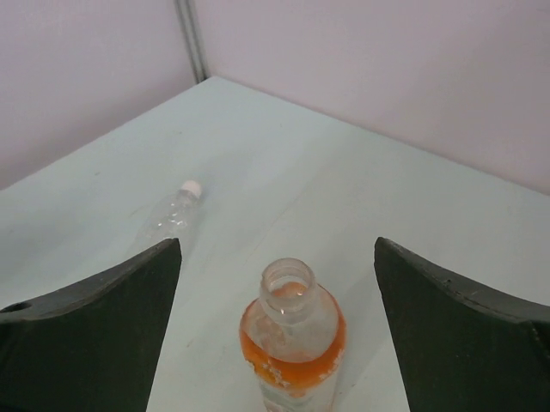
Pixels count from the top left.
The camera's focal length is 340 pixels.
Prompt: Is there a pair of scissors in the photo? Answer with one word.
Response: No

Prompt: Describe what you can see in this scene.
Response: A clear bottle with an orange band stands upright between two dark gripper fingers on a pale, smooth surface. Another clear bottle with a white cap lies on its side further back on the left. Plain, light pinkish walls rise behind the surface.

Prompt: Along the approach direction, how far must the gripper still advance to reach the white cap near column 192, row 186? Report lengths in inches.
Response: 9.7 in

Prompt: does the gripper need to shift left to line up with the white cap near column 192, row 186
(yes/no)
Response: yes

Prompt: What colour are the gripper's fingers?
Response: Black

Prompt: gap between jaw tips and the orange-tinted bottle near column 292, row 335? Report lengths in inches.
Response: 2.4 in

